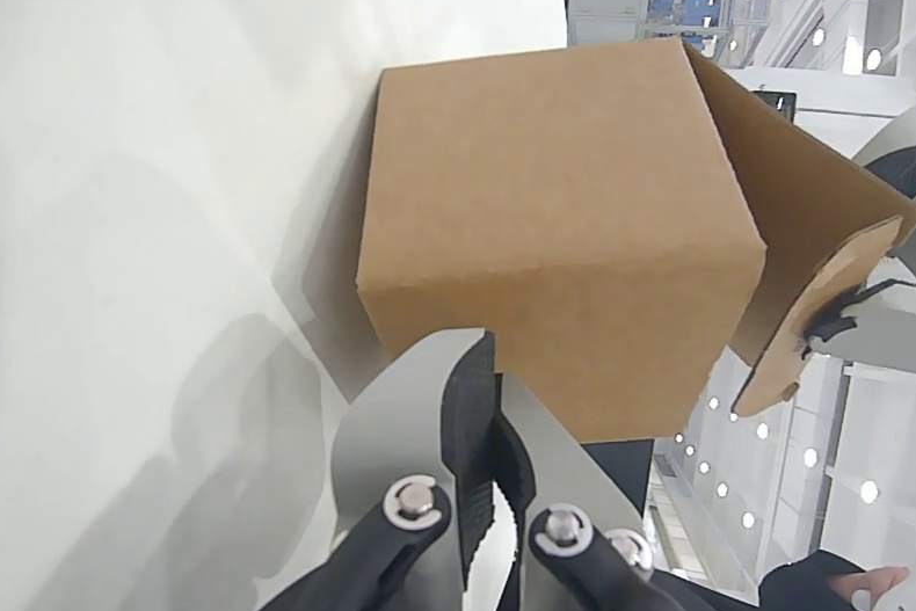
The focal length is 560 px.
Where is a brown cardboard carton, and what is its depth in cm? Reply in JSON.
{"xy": [539, 212], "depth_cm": 12.2}
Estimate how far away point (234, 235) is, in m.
0.10
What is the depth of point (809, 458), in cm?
501.1
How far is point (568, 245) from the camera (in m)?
0.12
